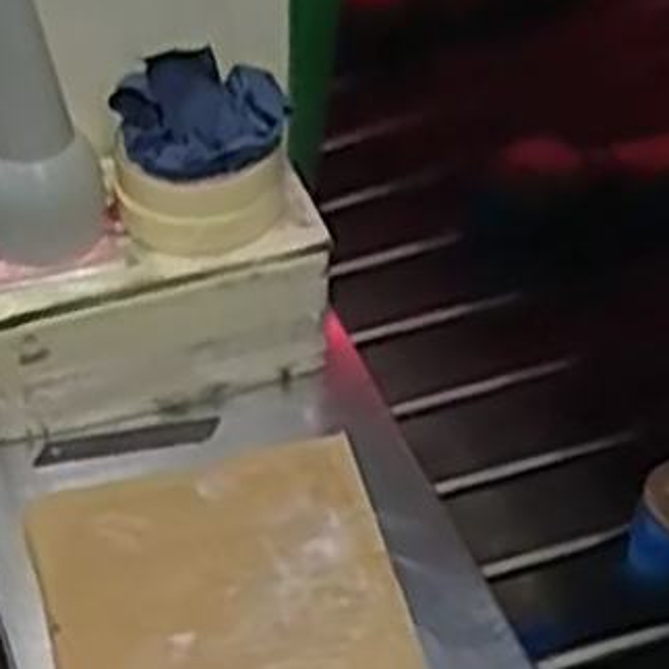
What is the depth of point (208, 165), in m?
0.73
